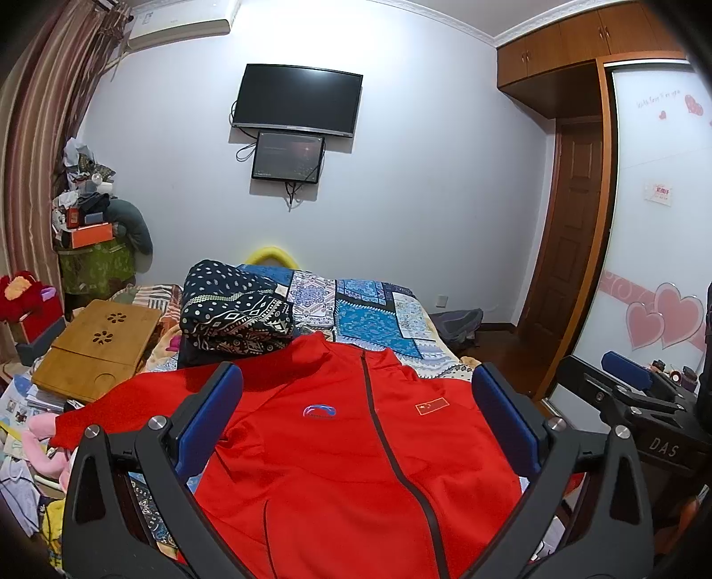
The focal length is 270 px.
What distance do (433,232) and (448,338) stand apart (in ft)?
2.374

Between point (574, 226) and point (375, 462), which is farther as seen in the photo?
point (574, 226)

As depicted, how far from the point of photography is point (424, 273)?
191.7cm

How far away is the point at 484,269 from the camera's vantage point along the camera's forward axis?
2.028 metres

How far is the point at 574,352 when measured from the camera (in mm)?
1045

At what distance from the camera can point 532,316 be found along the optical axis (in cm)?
205.7

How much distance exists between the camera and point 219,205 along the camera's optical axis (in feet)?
4.756

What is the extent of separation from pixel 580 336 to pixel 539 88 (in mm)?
1703

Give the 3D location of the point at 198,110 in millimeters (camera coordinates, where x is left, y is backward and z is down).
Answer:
(953, -1198, -1076)

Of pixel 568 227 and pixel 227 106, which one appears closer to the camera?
pixel 227 106

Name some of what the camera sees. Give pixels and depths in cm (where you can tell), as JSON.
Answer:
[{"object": "blue patchwork quilt", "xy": [378, 311], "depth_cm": 95.0}, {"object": "red zip-up jacket", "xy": [337, 450], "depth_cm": 36.3}, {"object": "bamboo lap table", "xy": [98, 348]}]

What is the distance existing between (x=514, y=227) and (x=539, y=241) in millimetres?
331

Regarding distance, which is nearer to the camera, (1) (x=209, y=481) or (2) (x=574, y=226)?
(1) (x=209, y=481)

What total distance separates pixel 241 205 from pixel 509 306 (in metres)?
2.327

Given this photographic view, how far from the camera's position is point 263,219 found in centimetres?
154.6

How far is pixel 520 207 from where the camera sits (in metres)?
1.909

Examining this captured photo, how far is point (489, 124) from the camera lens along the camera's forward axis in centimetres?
160.6

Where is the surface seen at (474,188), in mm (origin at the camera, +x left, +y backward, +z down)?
(-850, -1764, -718)
